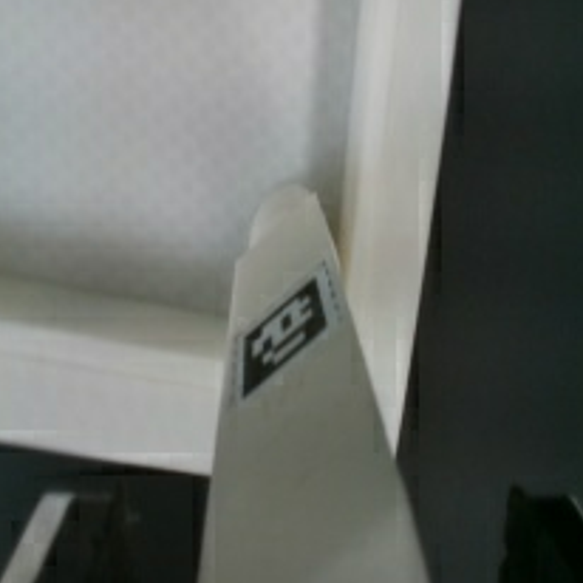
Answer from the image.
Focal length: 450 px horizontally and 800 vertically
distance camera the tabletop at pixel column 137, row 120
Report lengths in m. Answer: Depth: 0.173 m.
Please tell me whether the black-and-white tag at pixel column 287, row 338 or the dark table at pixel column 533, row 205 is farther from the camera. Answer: The dark table is more distant.
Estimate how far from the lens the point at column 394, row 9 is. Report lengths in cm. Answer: Estimated at 14.7 cm.
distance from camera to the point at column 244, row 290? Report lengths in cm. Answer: Approximately 12.5 cm.
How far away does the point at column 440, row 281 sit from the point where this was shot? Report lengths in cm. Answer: The depth is 19.6 cm.
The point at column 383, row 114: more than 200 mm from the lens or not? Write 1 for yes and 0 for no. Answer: 0
